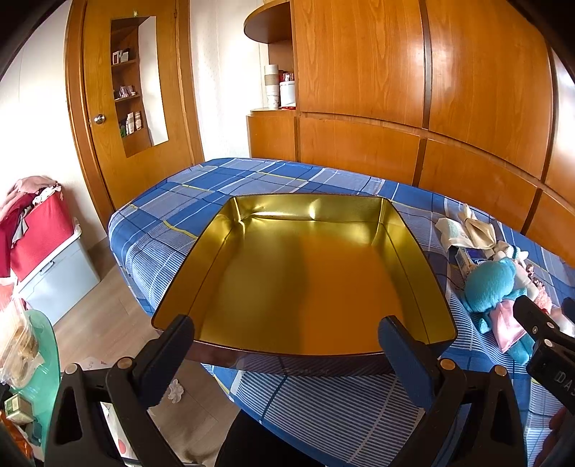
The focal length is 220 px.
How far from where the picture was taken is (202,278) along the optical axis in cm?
27.7

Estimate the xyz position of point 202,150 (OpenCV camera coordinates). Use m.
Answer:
(-0.729, -0.882, 1.705)

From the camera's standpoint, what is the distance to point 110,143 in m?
0.999

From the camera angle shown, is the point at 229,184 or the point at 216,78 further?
the point at 216,78

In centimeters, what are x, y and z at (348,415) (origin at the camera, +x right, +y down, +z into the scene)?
(5.4, 14.1, 14.5)

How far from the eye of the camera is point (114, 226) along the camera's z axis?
0.453 meters

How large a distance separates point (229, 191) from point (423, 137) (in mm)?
515

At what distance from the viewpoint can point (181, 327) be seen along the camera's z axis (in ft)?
0.293

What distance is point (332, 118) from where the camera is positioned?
21.51 inches

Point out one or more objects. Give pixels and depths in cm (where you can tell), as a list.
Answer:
- round knob [99,119]
- grey box [58,280]
- door [137,108]: 157.7 cm
- red hamper [40,230]
- wooden wardrobe [413,72]

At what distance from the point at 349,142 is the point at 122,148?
4.821ft

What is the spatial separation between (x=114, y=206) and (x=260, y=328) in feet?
5.263

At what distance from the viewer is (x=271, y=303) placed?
25.2 cm

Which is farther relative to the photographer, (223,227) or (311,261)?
(223,227)

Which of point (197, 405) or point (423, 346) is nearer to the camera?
point (423, 346)

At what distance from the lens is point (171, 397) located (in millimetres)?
600

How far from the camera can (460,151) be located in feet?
1.259
